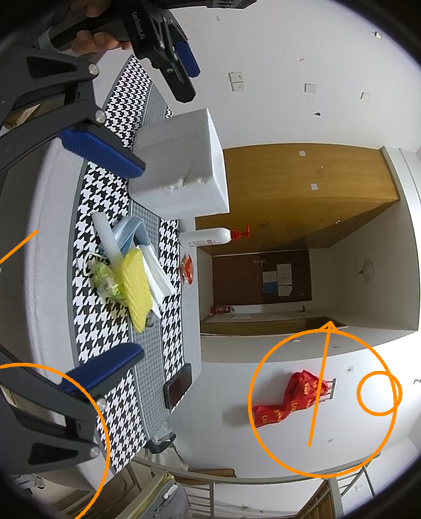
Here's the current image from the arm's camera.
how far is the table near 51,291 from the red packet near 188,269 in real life Approximately 40.8 cm.
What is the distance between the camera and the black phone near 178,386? Approximately 44.0 cm.
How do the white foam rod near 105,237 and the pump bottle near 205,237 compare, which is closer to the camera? The white foam rod.
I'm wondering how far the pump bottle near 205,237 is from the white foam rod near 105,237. Approximately 32.1 cm.
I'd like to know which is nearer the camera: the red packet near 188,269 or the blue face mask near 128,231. The blue face mask.
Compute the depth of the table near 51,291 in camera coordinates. Approximately 17.8 cm.
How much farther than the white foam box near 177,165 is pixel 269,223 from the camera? Approximately 179.2 cm.
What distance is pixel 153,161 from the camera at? Approximately 33.2 cm.
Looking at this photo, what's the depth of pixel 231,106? Approximately 114.2 cm.
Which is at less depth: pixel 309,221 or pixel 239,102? Pixel 239,102.
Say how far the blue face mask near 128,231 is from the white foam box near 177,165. Approximately 14.2 cm.
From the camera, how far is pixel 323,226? Approximately 216.7 cm.
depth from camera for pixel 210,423 Approximately 127.2 cm.
